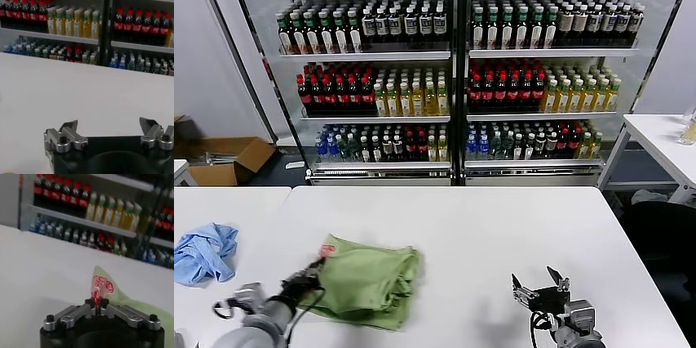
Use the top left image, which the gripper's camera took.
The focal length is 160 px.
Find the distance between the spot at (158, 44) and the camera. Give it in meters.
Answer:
Close to 1.21m.
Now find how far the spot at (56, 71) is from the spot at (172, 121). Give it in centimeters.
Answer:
Straight line: 41cm.
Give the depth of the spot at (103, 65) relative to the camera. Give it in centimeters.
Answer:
130cm, roughly.
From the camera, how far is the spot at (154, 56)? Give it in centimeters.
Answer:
Depth: 144cm.
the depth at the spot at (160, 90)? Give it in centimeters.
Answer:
Around 49cm.
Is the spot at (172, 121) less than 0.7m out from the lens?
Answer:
Yes
